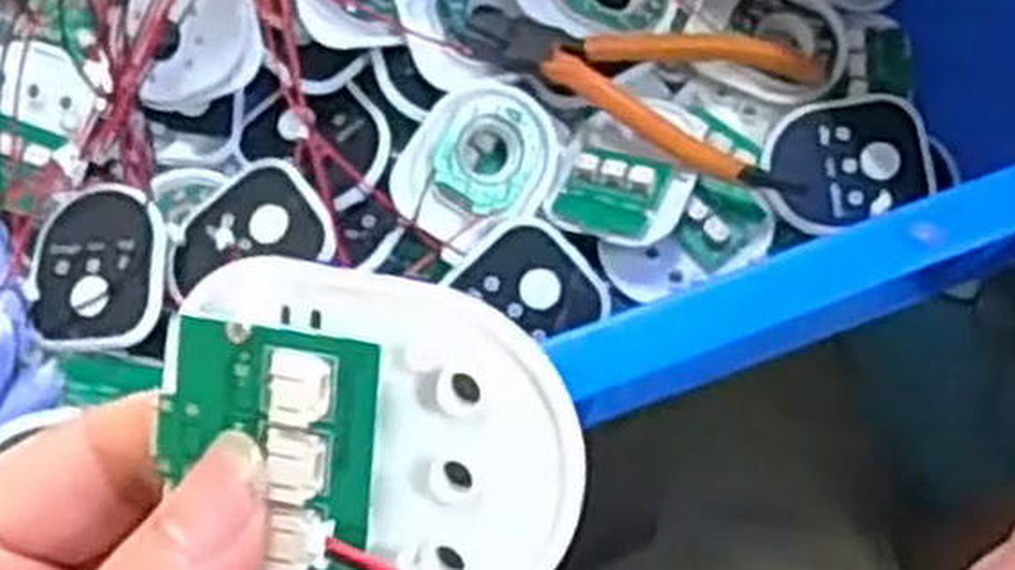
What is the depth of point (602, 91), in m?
0.470
